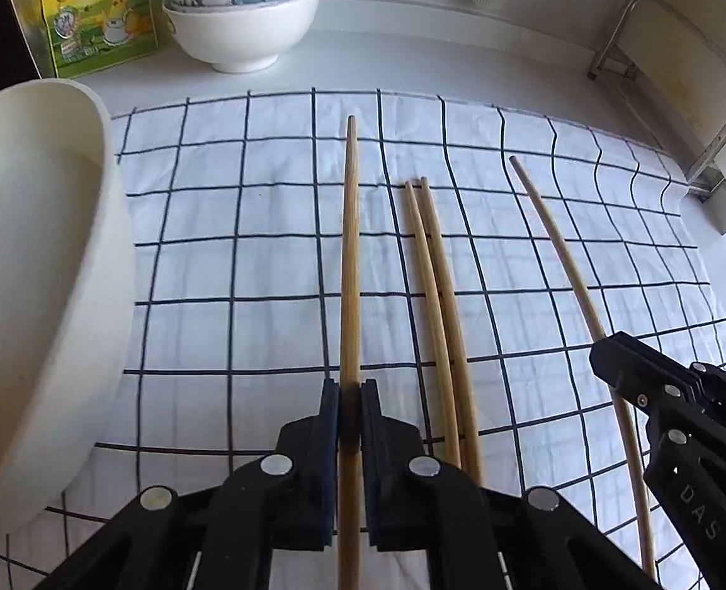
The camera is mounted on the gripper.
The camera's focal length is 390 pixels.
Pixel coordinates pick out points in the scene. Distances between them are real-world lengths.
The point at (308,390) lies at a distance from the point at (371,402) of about 0.074 meters.
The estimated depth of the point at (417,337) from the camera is 0.195 meters.
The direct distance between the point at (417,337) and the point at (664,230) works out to 0.277 meters.
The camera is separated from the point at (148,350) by 0.172 meters.
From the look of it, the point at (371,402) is 0.108 meters from the camera.
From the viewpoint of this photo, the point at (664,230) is 0.273 meters away.
